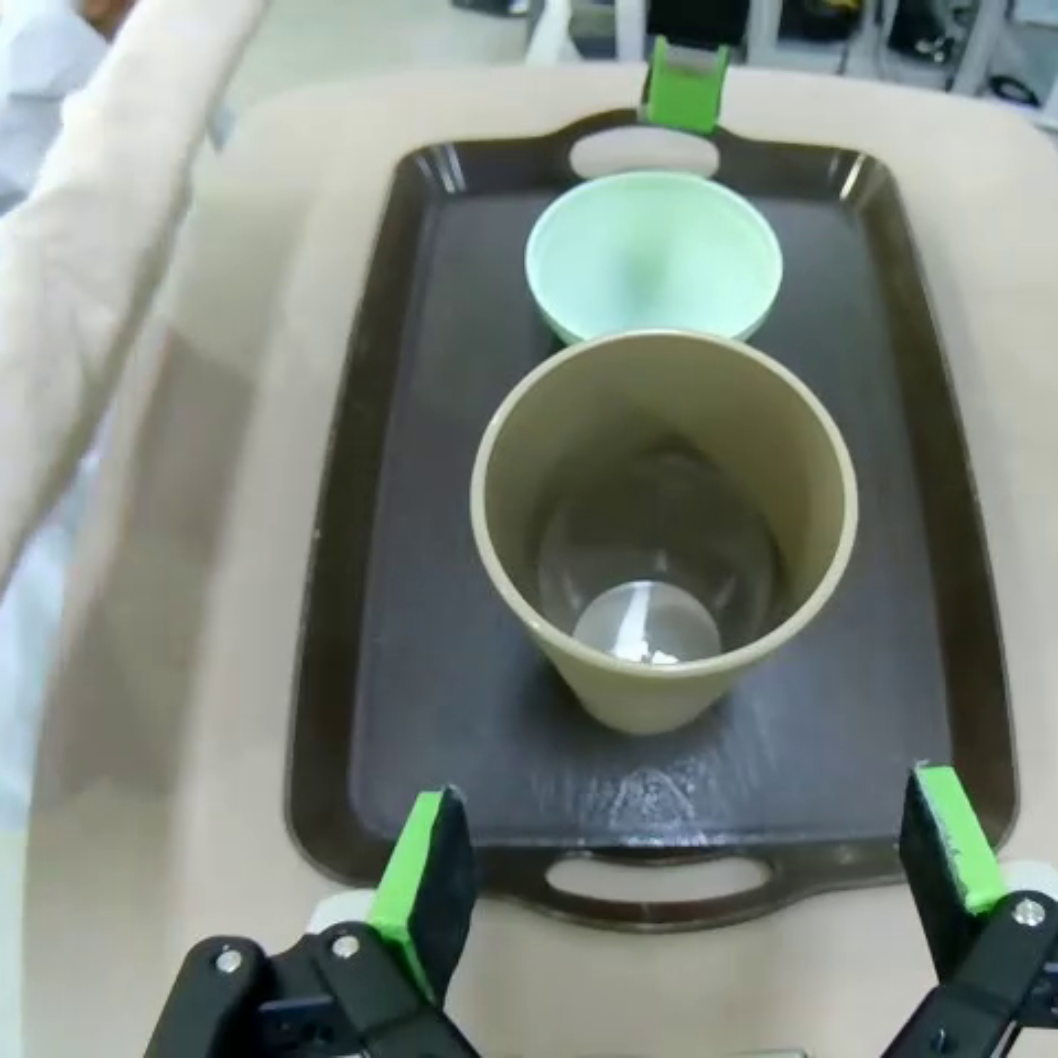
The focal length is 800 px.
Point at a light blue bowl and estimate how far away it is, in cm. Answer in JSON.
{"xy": [635, 252], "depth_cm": 37.4}
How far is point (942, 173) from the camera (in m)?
0.472
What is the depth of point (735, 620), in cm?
32.8
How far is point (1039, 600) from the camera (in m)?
0.347
